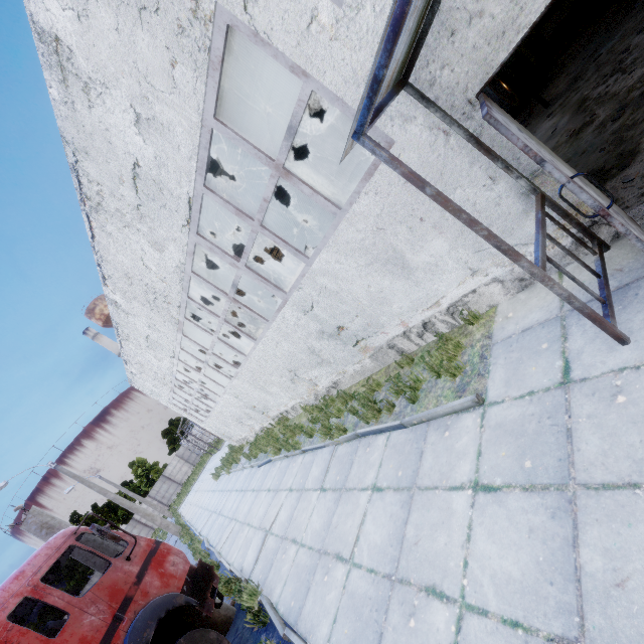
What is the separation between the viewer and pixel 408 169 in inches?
101

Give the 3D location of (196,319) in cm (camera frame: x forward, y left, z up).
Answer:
(2164, 842, 17)

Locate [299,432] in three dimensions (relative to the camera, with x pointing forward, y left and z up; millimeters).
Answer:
(10234, 720, -3502)

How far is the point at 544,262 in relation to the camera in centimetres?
285

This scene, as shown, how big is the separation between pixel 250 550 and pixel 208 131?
9180 mm

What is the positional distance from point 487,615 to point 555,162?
382 centimetres

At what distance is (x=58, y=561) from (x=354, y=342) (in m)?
6.61

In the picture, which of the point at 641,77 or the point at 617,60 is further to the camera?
the point at 617,60

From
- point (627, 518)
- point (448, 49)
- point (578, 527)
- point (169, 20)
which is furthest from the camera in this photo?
point (169, 20)

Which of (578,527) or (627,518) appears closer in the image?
(627,518)

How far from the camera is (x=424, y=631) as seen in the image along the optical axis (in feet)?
9.77

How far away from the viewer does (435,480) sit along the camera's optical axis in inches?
156

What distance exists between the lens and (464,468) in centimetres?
368

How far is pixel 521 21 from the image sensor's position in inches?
109

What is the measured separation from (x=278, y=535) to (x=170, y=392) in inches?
509

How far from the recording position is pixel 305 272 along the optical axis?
625 cm

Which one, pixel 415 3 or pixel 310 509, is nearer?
pixel 415 3

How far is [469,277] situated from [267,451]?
10961 mm

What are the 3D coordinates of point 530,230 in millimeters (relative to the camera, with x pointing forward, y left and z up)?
(4000, -2594, 1131)

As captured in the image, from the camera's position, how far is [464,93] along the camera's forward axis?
3281 millimetres

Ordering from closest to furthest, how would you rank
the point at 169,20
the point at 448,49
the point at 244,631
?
1. the point at 448,49
2. the point at 169,20
3. the point at 244,631

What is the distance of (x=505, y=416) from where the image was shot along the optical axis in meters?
3.61

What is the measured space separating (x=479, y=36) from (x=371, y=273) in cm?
320
